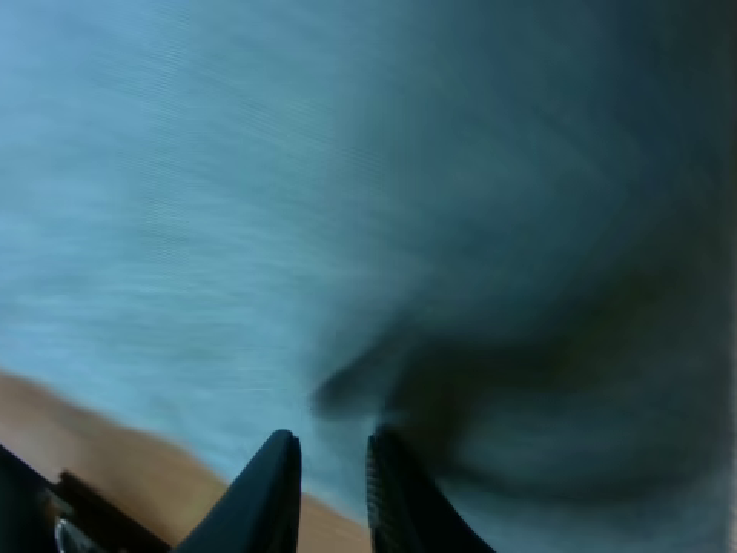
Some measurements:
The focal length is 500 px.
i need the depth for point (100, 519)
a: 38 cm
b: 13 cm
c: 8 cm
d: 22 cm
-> a
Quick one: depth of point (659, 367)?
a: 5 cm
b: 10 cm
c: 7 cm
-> b
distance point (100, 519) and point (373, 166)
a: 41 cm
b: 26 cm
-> a
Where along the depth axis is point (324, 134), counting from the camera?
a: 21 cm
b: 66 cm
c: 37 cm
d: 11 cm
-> d
